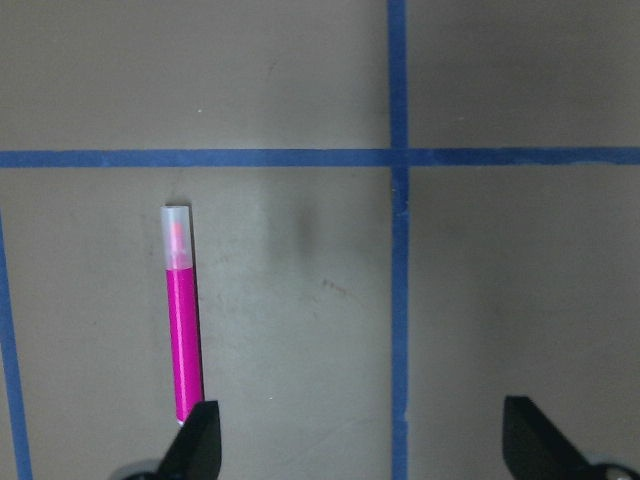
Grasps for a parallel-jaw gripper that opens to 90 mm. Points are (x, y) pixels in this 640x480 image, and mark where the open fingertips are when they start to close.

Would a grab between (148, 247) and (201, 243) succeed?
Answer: No

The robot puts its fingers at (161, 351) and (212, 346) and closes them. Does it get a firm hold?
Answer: Yes

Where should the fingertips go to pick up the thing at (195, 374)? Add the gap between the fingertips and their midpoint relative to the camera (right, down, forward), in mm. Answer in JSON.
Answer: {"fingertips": [[148, 337], [223, 331]], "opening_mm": 46, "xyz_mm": [-82, 56, 279]}

